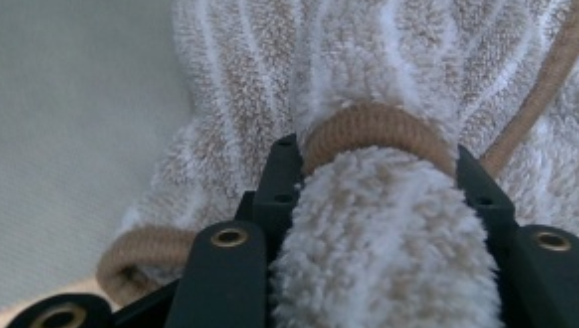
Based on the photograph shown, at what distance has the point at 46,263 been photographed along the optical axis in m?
0.11

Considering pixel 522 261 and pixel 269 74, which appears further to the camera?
pixel 269 74

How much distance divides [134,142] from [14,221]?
0.04 meters

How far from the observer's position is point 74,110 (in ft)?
0.46

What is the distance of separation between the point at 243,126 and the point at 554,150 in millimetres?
76

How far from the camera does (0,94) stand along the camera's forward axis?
0.464 feet

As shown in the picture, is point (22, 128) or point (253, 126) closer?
point (253, 126)

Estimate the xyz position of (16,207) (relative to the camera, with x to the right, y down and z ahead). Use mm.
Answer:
(-72, 12, 122)

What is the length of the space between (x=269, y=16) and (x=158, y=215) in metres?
0.05

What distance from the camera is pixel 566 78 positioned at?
3.88 inches

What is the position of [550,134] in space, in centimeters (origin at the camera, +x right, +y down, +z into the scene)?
(6.5, -0.7, 10.2)

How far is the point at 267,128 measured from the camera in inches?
4.03

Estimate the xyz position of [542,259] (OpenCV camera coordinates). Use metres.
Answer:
(0.039, 0.015, 0.064)

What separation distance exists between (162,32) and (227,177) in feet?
0.26

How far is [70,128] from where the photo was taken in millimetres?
135

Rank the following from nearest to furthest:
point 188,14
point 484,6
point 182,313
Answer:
point 182,313 → point 484,6 → point 188,14

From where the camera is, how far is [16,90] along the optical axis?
14.2cm

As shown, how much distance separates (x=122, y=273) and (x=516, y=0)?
10.5 cm

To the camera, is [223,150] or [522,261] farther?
[223,150]

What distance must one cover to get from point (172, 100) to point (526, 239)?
0.362 feet

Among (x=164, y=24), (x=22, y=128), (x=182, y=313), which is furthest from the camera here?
(x=164, y=24)

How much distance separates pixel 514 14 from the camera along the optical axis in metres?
0.10

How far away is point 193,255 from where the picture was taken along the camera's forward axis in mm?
68
